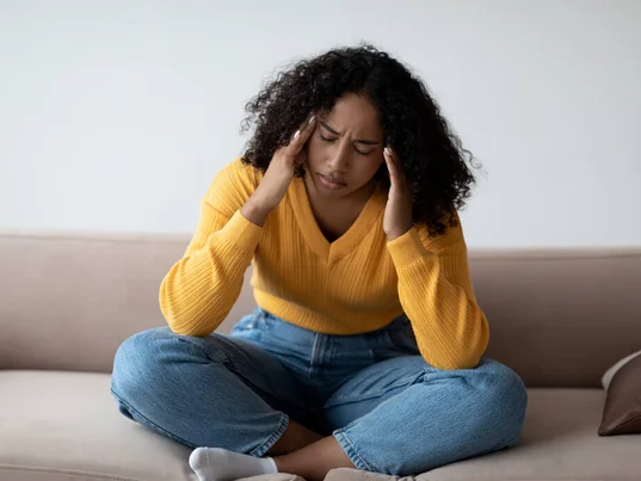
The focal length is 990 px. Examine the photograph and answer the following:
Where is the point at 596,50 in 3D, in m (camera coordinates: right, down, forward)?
(0.85, -0.58, 3.03)

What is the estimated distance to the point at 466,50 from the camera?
3.05m

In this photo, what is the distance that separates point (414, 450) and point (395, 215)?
47cm

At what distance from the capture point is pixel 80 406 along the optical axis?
2087mm

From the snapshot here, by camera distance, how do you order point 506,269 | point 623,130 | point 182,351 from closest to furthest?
point 182,351 → point 506,269 → point 623,130

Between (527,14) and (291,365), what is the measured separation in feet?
4.83

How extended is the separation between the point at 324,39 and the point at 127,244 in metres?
1.00

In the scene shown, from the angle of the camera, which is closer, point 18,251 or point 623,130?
point 18,251

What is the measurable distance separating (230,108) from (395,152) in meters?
1.24

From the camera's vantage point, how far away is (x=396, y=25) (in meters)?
3.05

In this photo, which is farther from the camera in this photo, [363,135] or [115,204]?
[115,204]

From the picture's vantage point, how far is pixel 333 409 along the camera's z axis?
2.11 meters

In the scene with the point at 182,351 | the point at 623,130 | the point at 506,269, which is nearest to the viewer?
the point at 182,351

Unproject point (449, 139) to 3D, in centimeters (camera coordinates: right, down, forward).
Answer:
(28, -22, 213)

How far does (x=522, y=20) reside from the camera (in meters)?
3.03

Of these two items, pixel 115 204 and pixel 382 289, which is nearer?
pixel 382 289

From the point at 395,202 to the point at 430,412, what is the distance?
429mm

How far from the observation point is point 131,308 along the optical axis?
247 centimetres

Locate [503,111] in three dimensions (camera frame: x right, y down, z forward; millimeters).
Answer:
(569, -401, 3078)

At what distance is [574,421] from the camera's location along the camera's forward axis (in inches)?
82.6

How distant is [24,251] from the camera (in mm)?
2497

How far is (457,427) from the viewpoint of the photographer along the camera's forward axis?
1868 mm

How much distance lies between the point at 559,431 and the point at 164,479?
2.65 ft
